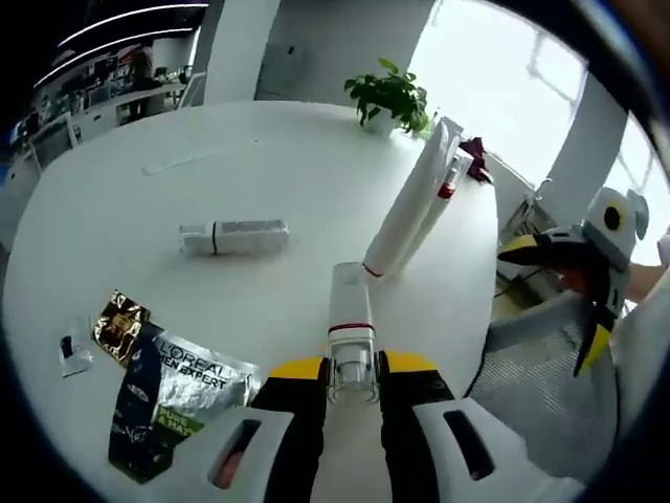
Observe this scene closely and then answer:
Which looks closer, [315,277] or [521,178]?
[315,277]

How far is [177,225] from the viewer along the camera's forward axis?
224 millimetres

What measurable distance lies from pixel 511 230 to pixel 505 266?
0.37 metres

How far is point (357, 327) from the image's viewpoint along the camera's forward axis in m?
0.12

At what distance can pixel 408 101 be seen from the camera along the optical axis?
2.338 feet

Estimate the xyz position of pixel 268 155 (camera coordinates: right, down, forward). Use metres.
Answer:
(-0.149, -0.201, 0.418)

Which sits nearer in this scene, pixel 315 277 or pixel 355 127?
pixel 315 277

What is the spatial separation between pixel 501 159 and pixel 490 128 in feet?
1.13

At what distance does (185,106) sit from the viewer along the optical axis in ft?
3.71

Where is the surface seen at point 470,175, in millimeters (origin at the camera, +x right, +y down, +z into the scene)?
(679, -393, 958)

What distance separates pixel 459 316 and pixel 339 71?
9.663ft

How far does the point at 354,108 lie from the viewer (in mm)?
1399

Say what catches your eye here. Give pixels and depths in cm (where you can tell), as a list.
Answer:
- gold sachet (117,323)
- potted plant (393,96): 72.3 cm
- pump bottle (443,194)
- white table (262,158): 40.2 cm
- tall white tube (403,211): 17.0 cm
- small white packet (72,351)

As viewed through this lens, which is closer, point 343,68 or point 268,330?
point 268,330

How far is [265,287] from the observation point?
20.9 centimetres

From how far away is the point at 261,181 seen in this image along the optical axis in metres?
0.34

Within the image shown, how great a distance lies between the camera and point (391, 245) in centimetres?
19.5

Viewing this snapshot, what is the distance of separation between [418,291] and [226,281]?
0.22 meters
